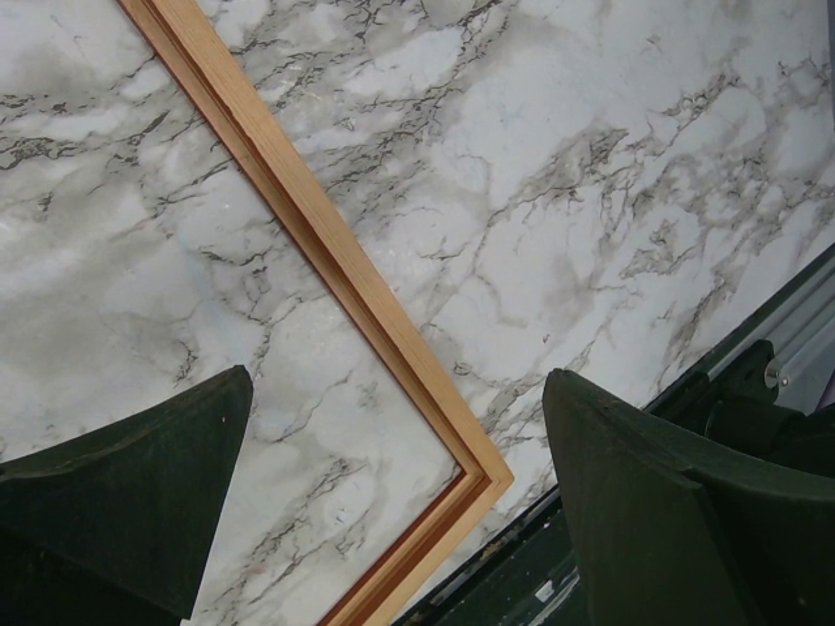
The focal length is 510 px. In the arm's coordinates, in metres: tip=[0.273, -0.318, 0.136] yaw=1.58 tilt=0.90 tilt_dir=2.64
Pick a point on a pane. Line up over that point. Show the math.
Pane: at (151, 274)
Spot straight below the gripper: (282, 332)
Offset right in the picture: about -0.056 m
Offset up in the picture: about 0.030 m
Picture right, in the arm's axes = (cos(yaw), sin(yaw)) = (cos(1.58), sin(1.58)) = (-0.009, 1.000)
Picture up, in the arm's axes = (-sin(yaw), cos(yaw)) = (-1.000, -0.009)
Move = offset right * picture right + offset up * picture up = -0.056 * (-0.009, 1.000) + 0.030 * (-1.000, -0.009) = (-0.029, -0.056) m
Target = tip + move = (0.273, -0.318) + (-0.029, -0.056) = (0.244, -0.374) m
Distance to move = sqrt((-0.029)^2 + (-0.056)^2) = 0.063 m
Already lined up (within 0.02 m)? 0.063 >= 0.02, so no
